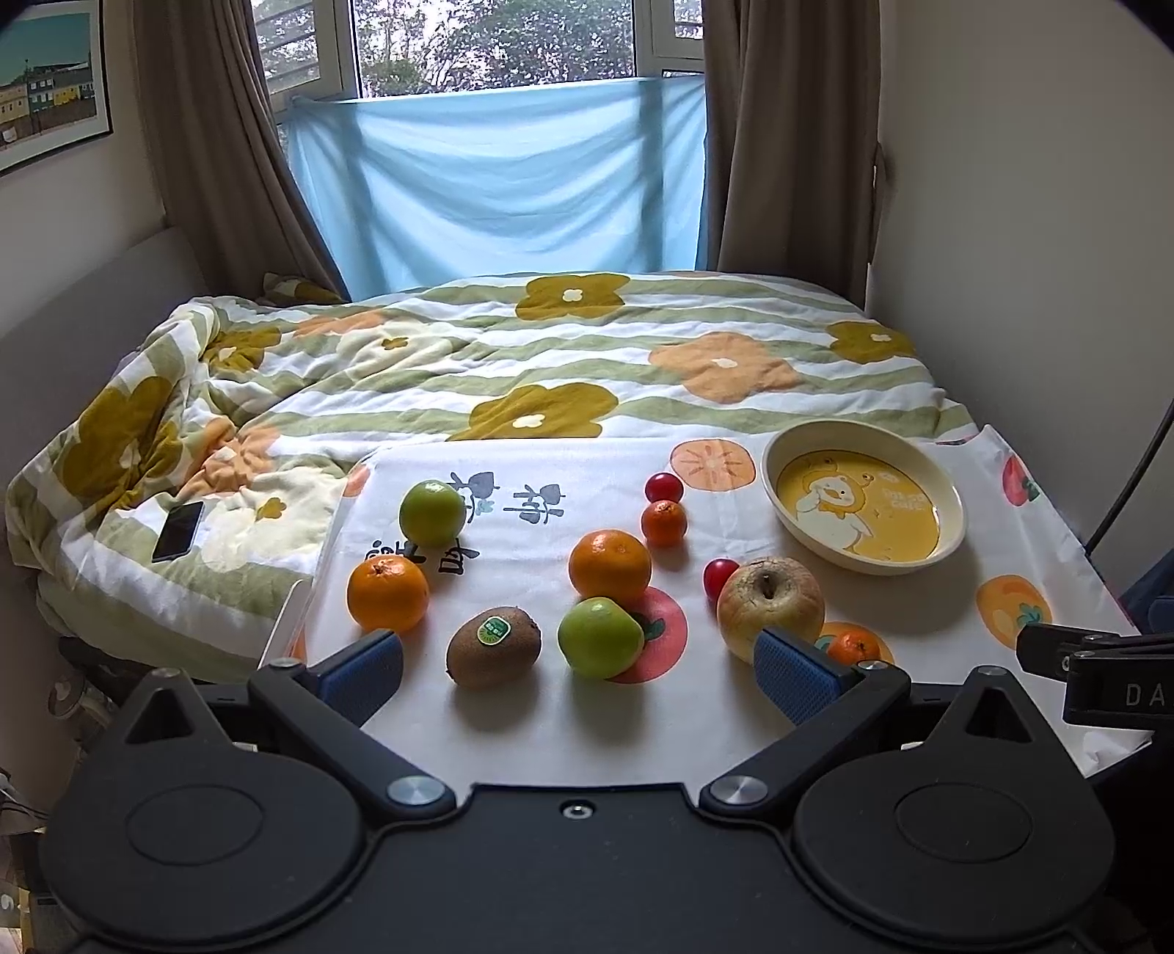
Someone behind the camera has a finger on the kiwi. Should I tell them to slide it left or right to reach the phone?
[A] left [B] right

A

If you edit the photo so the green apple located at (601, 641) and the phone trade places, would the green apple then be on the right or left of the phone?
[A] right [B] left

B

